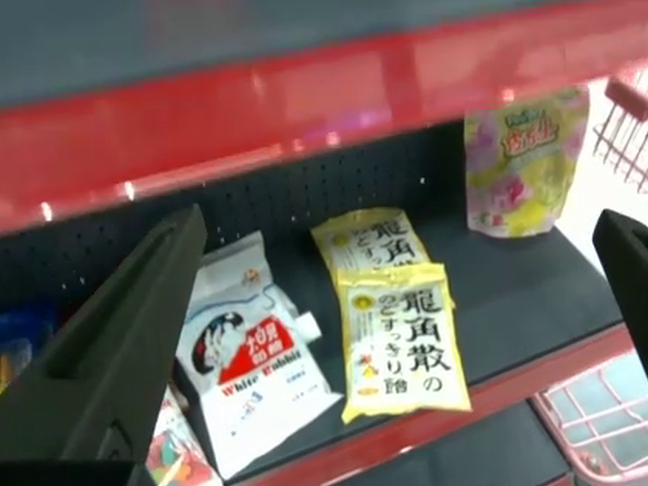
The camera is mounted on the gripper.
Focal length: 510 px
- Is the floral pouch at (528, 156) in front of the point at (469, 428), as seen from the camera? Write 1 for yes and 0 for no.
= 1
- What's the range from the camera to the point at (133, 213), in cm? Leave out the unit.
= 58.9
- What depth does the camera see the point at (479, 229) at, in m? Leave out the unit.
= 0.671
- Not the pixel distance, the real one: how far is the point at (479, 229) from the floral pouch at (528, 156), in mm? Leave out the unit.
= 116
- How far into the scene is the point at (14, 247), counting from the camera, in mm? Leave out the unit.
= 568
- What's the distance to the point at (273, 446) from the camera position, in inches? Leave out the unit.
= 19.5
